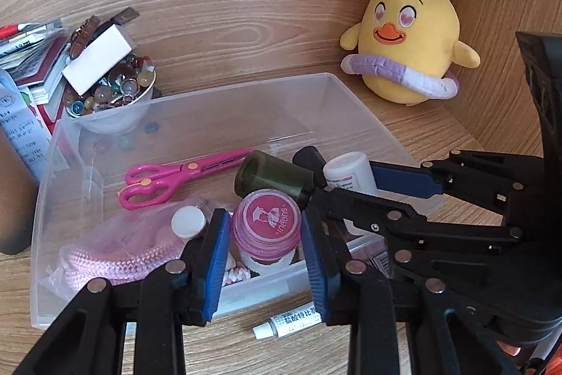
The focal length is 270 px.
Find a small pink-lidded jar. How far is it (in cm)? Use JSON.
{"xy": [266, 222], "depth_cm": 11.9}
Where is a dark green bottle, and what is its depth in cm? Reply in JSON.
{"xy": [273, 174], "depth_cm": 19.5}
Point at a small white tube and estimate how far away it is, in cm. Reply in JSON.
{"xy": [288, 318], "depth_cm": 15.0}
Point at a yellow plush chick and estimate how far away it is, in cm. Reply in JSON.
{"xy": [408, 50], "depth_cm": 27.6}
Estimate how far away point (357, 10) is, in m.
0.364
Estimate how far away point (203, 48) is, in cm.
32.4
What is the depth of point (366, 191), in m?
0.153
